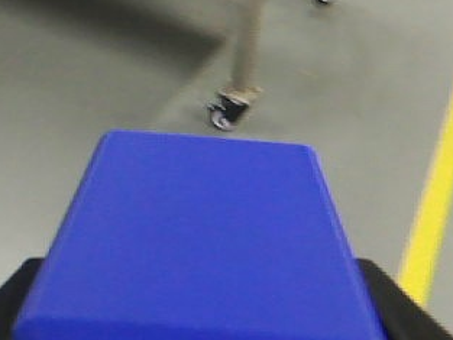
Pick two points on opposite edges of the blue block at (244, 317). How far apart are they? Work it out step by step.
Real size ≈ 4.7 cm
Edges: (19, 317), (375, 317)
Size in the image = 375 - 19 = 356 px
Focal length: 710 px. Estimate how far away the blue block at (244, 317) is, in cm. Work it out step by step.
Depth = focal length × real size / size in the image = 710 × 4.7 / 356 = 9.4 cm
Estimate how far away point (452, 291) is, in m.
1.42
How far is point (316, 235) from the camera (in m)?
0.12
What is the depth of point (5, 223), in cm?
145.0
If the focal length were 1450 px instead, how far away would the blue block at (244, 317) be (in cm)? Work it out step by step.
Depth = focal length × real size / size in the image = 1450 × 4.7 / 356 = 19.1 cm
